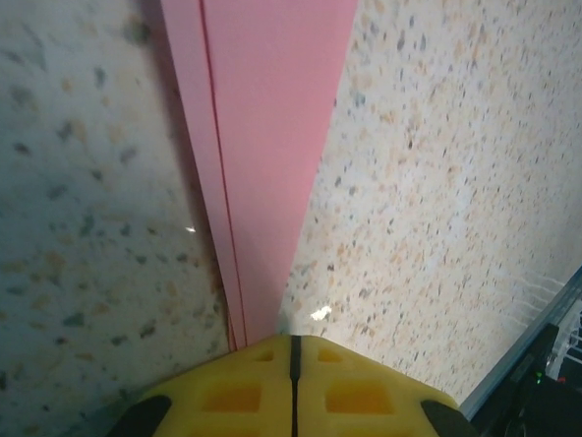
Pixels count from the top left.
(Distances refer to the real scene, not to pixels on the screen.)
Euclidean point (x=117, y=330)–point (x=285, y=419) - 3.0 centimeters
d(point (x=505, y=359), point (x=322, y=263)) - 28.1 centimeters
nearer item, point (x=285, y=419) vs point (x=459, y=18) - Point (x=285, y=419)
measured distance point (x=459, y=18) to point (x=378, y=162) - 4.8 centimeters
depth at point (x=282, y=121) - 7.1 centimeters
